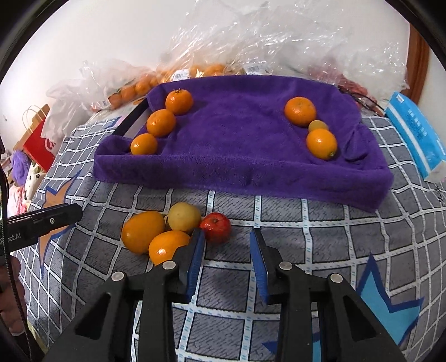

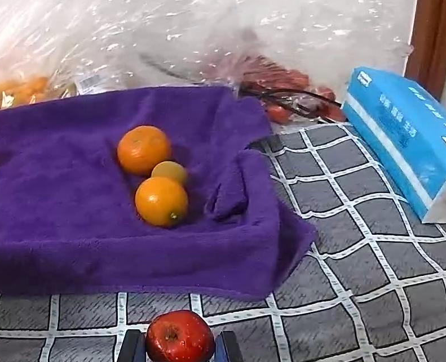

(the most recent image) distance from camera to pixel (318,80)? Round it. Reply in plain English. From where the picture was taken, pixel (318,80) is about 39 centimeters away.
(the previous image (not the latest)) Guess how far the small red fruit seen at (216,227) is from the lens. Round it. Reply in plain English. The camera sees the small red fruit seen at (216,227) at a depth of 12 centimeters.
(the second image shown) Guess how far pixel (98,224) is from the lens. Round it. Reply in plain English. From the lens, pixel (98,224) is about 23 centimeters away.
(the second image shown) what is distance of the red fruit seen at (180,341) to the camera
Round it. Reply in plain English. The depth of the red fruit seen at (180,341) is 10 centimeters.
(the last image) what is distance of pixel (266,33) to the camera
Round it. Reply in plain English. Seen from the camera, pixel (266,33) lies at a depth of 42 centimeters.
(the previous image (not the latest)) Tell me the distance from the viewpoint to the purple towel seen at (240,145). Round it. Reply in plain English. The camera sees the purple towel seen at (240,145) at a depth of 19 centimeters.
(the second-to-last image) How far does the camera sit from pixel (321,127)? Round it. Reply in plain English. In camera coordinates, pixel (321,127) has a depth of 17 centimeters.
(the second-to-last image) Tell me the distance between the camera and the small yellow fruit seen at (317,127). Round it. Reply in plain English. Looking through the camera, the small yellow fruit seen at (317,127) is about 17 centimeters away.
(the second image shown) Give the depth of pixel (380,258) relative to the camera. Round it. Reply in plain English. Pixel (380,258) is at a depth of 20 centimeters.
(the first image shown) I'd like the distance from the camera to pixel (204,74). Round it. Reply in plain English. The scene depth at pixel (204,74) is 29 centimeters.
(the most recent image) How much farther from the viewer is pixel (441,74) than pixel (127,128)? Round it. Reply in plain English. Behind pixel (127,128), at a greater camera distance, sits pixel (441,74), by 16 centimeters.
